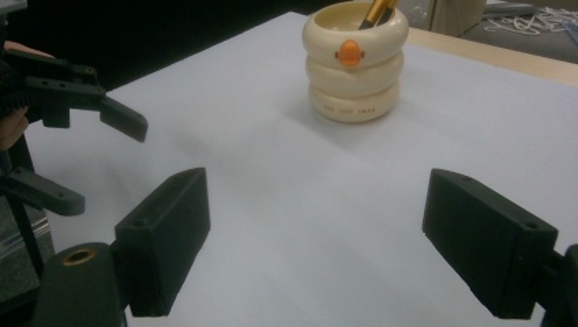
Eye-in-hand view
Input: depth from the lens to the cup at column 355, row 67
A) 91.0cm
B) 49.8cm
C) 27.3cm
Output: C
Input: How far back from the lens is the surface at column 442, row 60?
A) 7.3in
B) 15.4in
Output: B
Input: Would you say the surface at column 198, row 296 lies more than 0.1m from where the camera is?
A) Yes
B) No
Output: A
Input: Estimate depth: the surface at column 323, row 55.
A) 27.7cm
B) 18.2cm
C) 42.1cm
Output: A
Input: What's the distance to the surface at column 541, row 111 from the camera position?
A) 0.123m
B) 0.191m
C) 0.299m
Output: C
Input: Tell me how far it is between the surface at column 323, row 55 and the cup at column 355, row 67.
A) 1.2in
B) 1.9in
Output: A
